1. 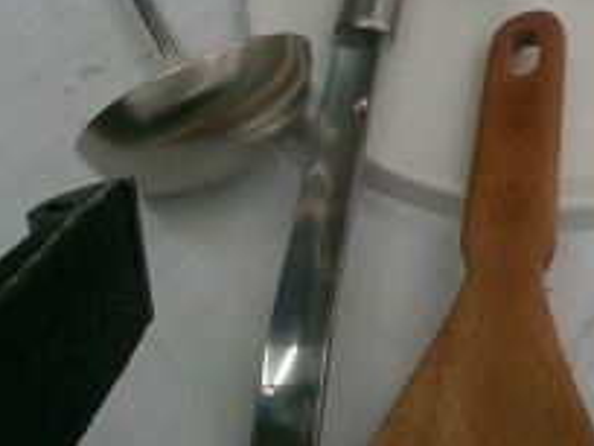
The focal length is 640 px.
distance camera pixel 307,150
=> about 0.208 metres
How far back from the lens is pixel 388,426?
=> about 0.152 metres
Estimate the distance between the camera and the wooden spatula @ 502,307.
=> about 0.153 metres
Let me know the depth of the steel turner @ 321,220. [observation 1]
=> about 0.175 metres
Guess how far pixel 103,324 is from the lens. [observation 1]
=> about 0.086 metres
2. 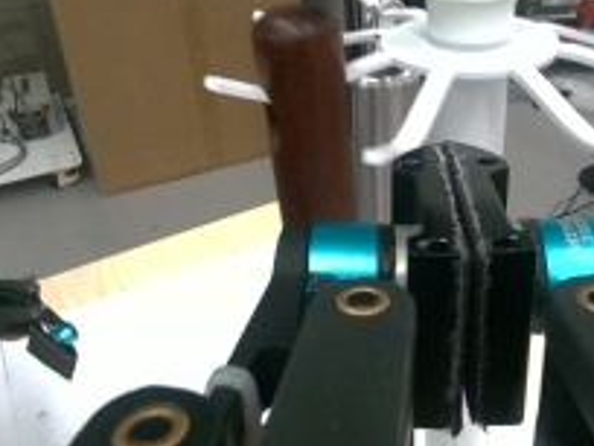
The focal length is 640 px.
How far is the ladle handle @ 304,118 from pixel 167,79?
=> about 1.990 metres
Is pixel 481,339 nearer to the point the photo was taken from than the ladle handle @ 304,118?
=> yes
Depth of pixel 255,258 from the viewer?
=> about 0.761 metres
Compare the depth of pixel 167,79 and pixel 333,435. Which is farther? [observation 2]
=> pixel 167,79
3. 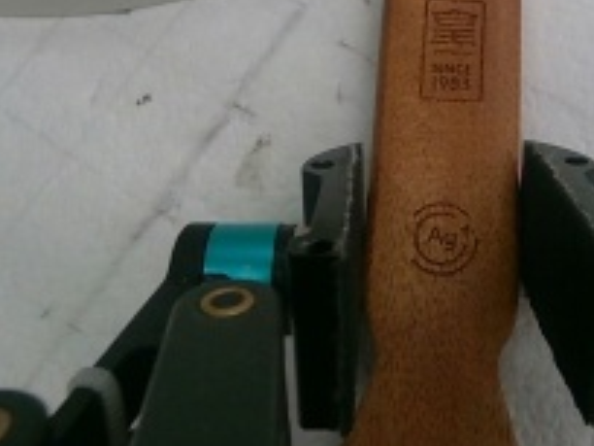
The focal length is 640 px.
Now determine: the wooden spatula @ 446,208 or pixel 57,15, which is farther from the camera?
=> pixel 57,15
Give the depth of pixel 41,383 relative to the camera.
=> about 0.111 metres
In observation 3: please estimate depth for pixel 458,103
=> about 0.089 metres
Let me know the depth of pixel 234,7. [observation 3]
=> about 0.121 metres
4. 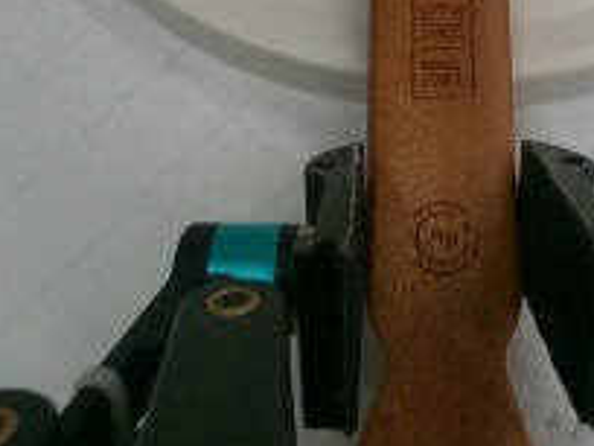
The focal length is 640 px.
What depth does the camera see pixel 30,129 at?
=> about 0.137 metres
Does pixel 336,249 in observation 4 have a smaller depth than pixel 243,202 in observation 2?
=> yes
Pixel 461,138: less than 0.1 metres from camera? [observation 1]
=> no
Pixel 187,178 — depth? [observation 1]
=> about 0.170 metres
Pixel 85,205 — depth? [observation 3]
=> about 0.117 metres
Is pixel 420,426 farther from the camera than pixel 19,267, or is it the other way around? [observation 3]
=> pixel 19,267
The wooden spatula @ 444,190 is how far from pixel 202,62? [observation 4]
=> about 0.069 metres
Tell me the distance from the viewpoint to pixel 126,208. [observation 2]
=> about 2.080 metres
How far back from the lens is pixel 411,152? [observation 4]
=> about 0.087 metres
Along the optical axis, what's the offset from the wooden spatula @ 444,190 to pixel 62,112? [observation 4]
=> about 0.051 metres
